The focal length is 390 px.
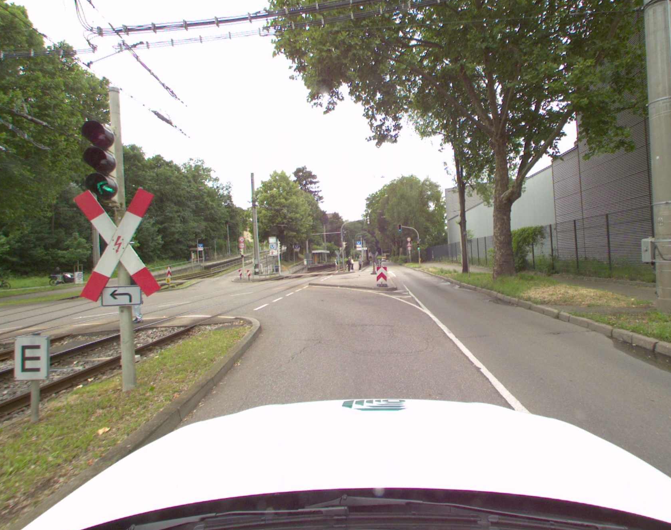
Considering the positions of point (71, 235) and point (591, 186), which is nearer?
point (591, 186)

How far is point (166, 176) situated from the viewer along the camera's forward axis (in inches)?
2600

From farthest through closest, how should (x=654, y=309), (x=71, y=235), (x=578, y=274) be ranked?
1. (x=71, y=235)
2. (x=578, y=274)
3. (x=654, y=309)

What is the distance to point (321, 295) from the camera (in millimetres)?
16925

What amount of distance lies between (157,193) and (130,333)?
6056cm

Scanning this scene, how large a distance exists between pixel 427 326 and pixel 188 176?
8098cm

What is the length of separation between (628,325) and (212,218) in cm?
7811

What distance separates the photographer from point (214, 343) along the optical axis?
22.9ft

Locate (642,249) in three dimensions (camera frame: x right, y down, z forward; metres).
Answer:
(6.47, -0.32, 7.62)

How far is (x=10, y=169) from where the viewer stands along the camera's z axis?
2335 centimetres

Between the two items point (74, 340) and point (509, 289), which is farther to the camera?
point (509, 289)

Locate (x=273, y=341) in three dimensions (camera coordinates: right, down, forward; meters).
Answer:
(-1.14, 1.41, 7.49)

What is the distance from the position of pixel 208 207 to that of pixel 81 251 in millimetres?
30453

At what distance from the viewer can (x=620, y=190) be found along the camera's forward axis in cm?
1756

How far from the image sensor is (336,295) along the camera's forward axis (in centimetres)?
1617

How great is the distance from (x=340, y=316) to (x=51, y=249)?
54.5m

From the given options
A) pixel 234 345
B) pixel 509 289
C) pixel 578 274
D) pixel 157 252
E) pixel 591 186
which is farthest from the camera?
pixel 157 252

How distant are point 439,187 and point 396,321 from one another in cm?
6653

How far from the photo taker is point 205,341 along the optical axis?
745cm

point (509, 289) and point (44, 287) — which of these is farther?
point (44, 287)

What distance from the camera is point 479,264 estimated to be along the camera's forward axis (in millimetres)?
33965

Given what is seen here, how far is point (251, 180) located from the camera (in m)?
43.0

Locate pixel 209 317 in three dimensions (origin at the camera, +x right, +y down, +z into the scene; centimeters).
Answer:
(-355, 145, 1149)
